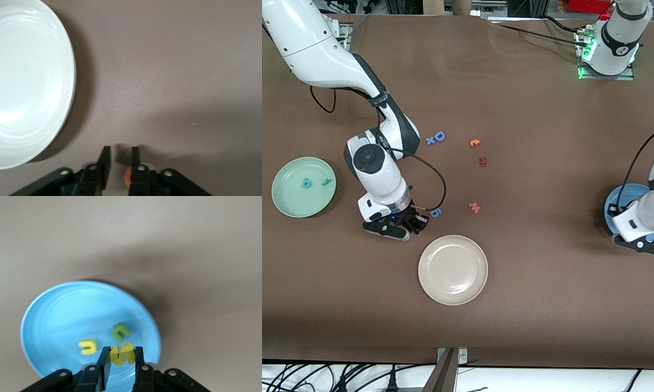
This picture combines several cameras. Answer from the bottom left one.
The z-distance from the camera to the blue plate at (61,319) is 23.2cm.
The olive-green letter at (120,332) lies at roughly 23.2cm from the camera.
The distance between the camera and the spot at pixel (50,213) comes out to 19.0cm.
